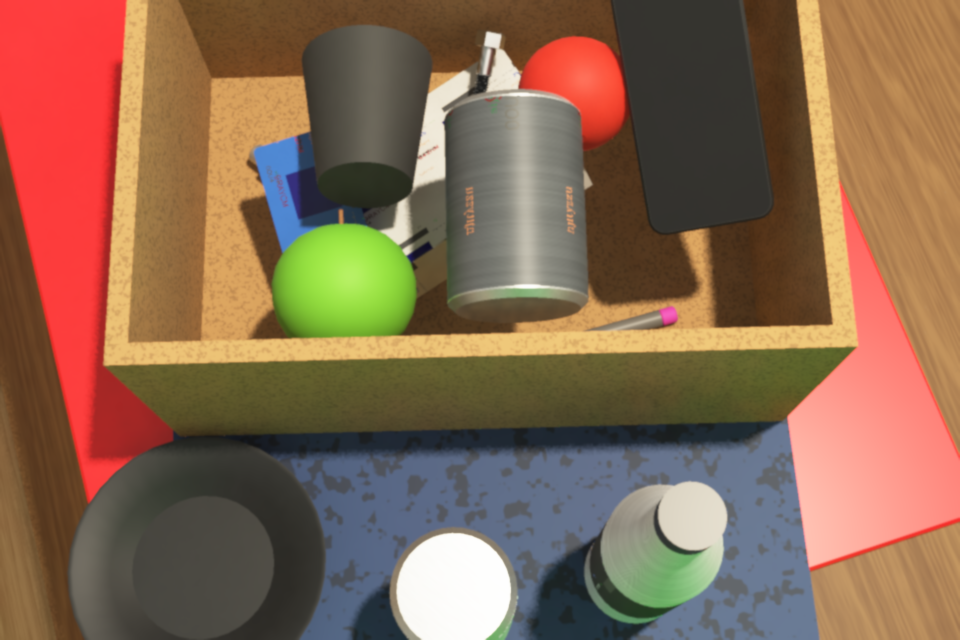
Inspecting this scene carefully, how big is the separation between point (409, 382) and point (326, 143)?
140 millimetres

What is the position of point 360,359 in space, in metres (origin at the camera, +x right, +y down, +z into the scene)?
(-0.060, 0.020, 0.647)

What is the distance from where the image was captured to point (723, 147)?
27.93 inches

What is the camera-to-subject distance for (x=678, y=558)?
587 mm

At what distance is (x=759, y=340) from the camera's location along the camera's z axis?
64.8 cm

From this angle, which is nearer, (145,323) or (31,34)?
(145,323)

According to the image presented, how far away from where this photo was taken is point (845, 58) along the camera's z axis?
1597 mm

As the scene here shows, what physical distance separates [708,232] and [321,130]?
276mm

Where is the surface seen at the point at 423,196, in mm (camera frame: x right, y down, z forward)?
(-34, -75, 779)

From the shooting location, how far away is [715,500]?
0.563 meters

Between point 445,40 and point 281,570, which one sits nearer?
point 281,570

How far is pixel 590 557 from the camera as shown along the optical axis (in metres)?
0.739

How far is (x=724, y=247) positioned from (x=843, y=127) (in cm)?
80.4

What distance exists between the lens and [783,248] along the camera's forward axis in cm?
75.0

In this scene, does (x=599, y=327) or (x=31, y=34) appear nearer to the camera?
(x=599, y=327)

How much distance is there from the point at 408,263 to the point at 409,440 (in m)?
0.140

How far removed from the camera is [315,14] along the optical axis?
80.3 cm

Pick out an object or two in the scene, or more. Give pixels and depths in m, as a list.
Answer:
- bolt (487, 57): 0.777 m
